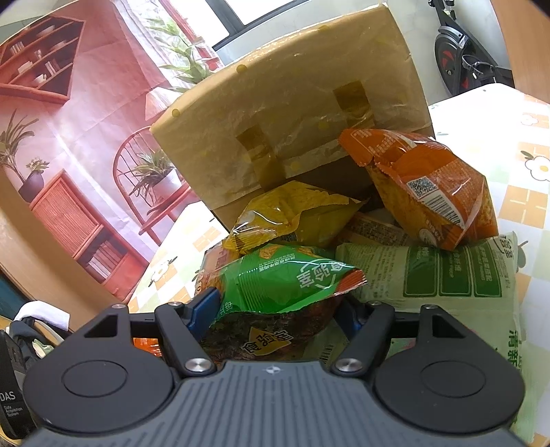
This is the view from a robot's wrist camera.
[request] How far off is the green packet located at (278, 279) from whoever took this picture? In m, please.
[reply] About 0.117 metres.
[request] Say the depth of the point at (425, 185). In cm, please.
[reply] About 13.5 centimetres.
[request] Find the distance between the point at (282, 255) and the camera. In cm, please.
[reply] About 12.8 centimetres.
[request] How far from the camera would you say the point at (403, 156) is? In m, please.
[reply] About 0.150 metres.
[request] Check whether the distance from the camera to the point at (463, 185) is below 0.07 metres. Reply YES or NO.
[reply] NO.
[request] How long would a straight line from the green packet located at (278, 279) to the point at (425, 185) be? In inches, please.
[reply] About 4.1 inches.
